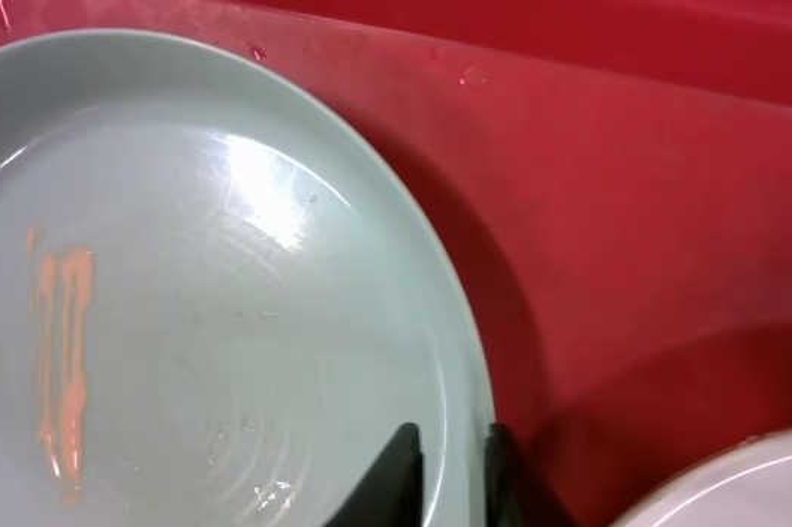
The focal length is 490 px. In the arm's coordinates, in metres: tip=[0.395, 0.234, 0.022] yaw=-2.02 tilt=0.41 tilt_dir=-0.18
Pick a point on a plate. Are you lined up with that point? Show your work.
Plate: pixel (226, 324)
Spot straight below the gripper: (465, 405)
Error right in the image ≈ -0.065 m
Error up in the image ≈ 0.019 m
Image right, in the arm's axes = (cos(yaw), sin(yaw)) = (cos(-2.02), sin(-2.02)) = (-0.434, -0.901)
Image up, in the arm's axes = (-sin(yaw), cos(yaw)) = (0.901, -0.434)
Move = error right · image right + error up · image up = -0.065 · (-0.434, -0.901) + 0.019 · (0.901, -0.434) = (0.045, 0.050) m
Target = tip + move = (0.395, 0.234) + (0.045, 0.050) = (0.440, 0.284) m
Distance to move = √(0.045² + 0.050²) = 0.067 m
Lined up (within 0.02 m)? 0.067 ≥ 0.02, so no
